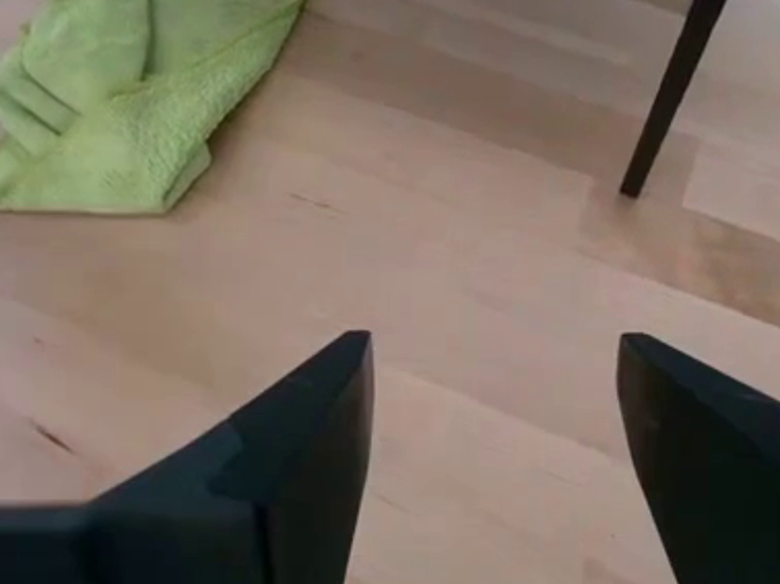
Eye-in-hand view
Seen from the wrist camera, the green cloth at (x=124, y=100) is offset from the fingertips by 19.0 cm left.
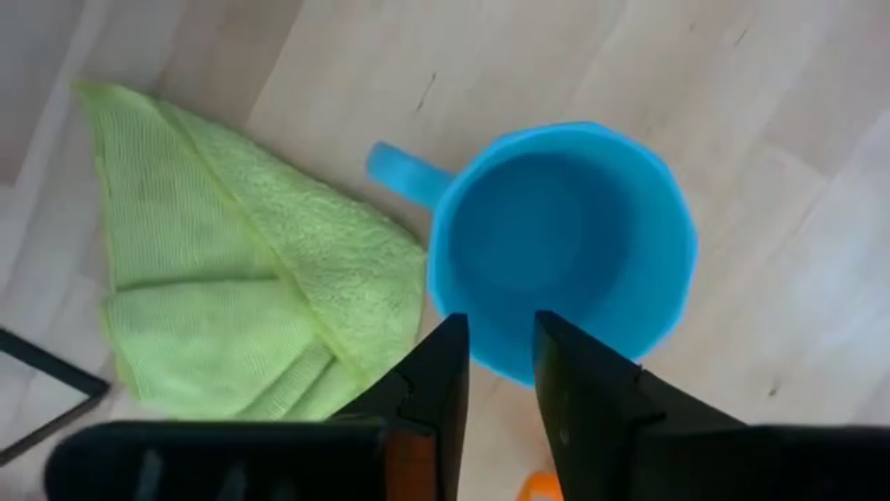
Seen from the wrist camera, the green cloth at (x=237, y=292) is offset from the fingertips by 11.4 cm left.
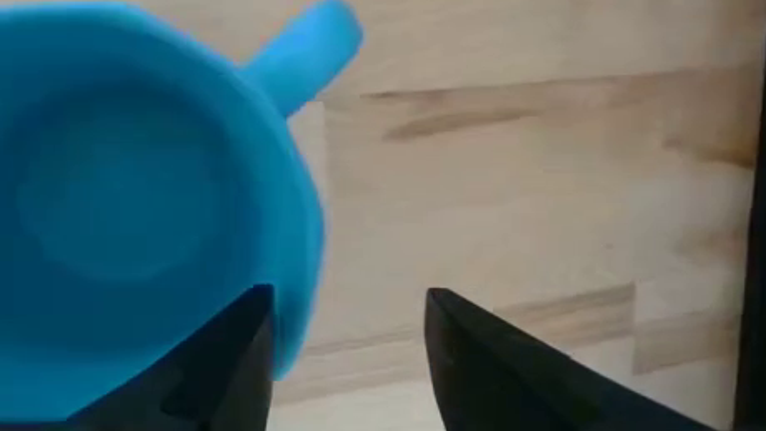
Seen from the wrist camera, the blue mug at (x=47, y=215) is offset from the fingertips by 10.0 cm left.
